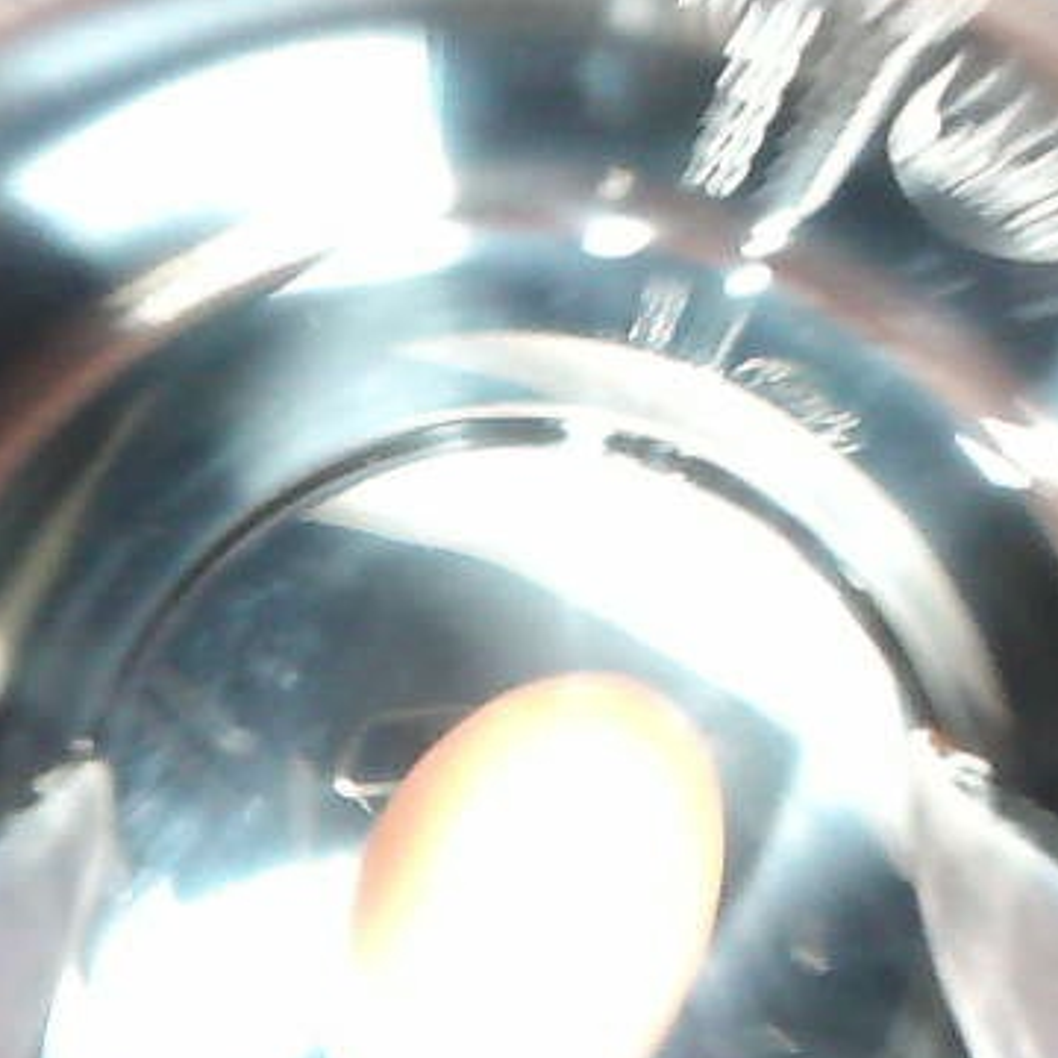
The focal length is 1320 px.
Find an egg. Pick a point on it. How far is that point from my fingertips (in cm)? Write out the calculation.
Where the fingertips would meet: at (530, 780), depth ≈ 13.4 cm
Egg: at (545, 859), depth ≈ 16.0 cm
Forward = object depth - fingertip depth = 16.0 - 13.4 = 2.6 cm
Right of the fingertips ≈ 0.2 cm
Down from the fingertips ≈ 1.5 cm
Total distance = √(forward² + right² + down²) = √(2.6² + 0.2² + 1.5²) = 3.0 cm
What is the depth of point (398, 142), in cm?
14.7
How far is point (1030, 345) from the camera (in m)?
0.158
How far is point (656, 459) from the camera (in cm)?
20.1
